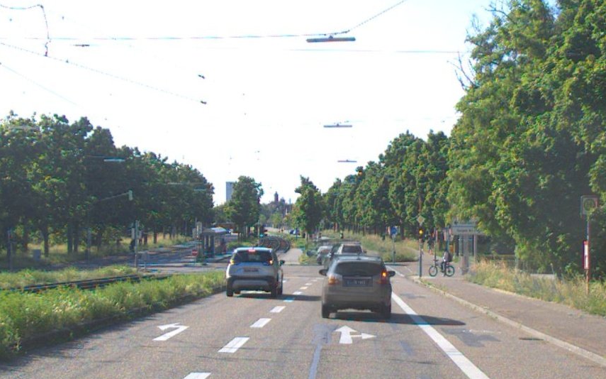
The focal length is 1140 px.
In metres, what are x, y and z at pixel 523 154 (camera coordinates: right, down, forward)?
(7.37, -1.13, 37.95)

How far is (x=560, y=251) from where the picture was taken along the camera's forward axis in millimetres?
39983

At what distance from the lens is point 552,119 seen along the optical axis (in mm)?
38103

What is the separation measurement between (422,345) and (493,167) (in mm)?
25165

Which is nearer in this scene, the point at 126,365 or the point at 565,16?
the point at 126,365

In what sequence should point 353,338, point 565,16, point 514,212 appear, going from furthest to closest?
point 565,16 → point 514,212 → point 353,338

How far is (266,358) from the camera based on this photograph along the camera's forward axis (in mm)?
16178

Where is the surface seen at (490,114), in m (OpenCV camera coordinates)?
(7.26, -2.77, 43.94)

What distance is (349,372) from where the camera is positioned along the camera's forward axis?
1423cm

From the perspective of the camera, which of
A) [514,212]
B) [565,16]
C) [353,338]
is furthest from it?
[565,16]

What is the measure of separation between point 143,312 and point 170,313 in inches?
24.4

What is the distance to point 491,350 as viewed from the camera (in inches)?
711

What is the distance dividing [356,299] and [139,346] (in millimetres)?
9025

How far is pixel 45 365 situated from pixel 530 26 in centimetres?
3200

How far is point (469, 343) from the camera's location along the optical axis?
63.2 feet

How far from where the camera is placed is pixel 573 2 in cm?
4241

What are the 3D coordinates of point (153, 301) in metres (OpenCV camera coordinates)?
(-3.74, 2.70, 29.10)

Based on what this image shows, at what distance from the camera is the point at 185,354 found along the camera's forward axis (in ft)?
54.8

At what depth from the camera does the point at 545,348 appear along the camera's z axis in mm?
18853

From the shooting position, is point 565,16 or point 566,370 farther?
point 565,16

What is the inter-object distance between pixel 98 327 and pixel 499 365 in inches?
362

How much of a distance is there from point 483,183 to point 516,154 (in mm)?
6914

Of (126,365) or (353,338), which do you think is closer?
(126,365)
